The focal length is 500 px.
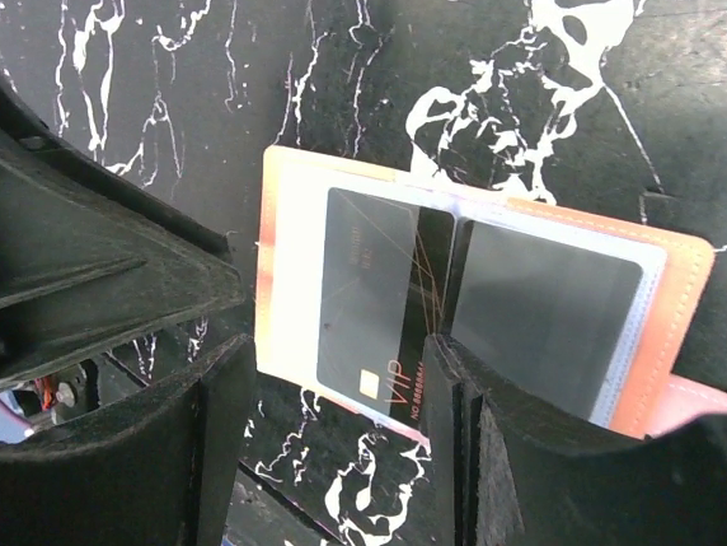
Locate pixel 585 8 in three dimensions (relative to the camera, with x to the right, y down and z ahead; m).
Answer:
(0.061, -0.073, 0.138)

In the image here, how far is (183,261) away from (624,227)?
0.138 metres

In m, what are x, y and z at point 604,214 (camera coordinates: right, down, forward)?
(0.071, -0.017, 0.147)

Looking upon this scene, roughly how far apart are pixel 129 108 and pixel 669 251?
0.254 m

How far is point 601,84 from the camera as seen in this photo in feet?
0.460

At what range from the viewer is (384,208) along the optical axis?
0.187m

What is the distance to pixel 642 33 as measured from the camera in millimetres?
132

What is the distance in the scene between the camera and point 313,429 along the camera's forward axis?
0.239 meters

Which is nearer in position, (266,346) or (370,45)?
(370,45)

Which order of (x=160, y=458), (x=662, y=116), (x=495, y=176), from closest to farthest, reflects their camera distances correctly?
(x=160, y=458), (x=662, y=116), (x=495, y=176)

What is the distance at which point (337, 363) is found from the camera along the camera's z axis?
214mm

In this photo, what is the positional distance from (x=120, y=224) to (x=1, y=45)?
261mm

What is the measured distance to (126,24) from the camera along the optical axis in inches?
9.71

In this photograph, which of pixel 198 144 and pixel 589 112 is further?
pixel 198 144

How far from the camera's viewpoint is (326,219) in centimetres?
20.2

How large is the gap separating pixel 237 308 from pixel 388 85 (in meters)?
0.132

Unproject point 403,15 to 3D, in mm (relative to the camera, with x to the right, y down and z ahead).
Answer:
(13, -85, 168)

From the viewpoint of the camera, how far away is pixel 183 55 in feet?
0.752

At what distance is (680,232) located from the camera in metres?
0.137

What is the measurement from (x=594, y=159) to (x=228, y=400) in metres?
0.121

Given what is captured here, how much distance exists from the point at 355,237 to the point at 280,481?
0.147 metres

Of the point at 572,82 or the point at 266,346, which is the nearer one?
the point at 572,82

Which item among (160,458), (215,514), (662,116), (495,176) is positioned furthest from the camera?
(495,176)
